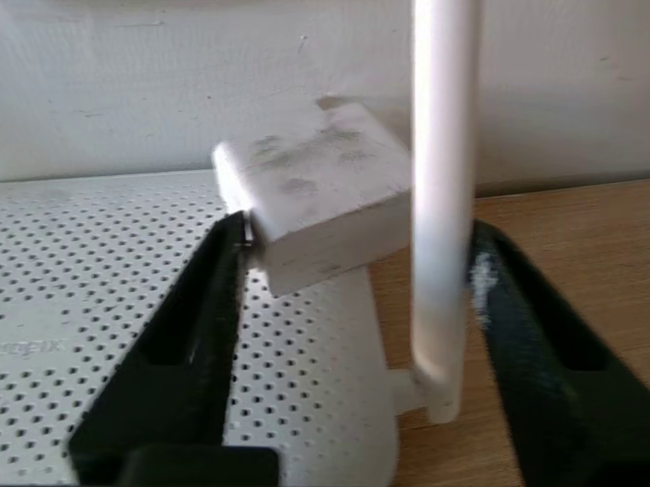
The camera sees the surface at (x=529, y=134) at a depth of 0.246 m.
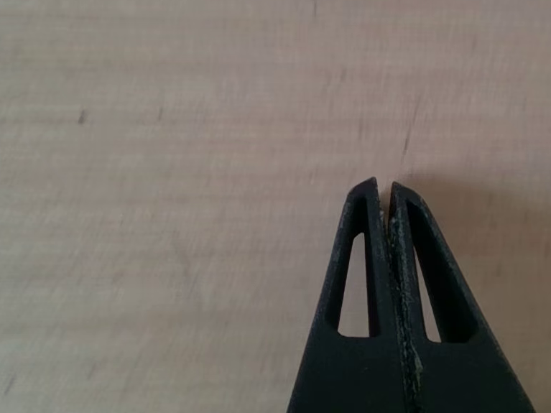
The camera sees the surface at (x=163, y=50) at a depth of 0.163 m.
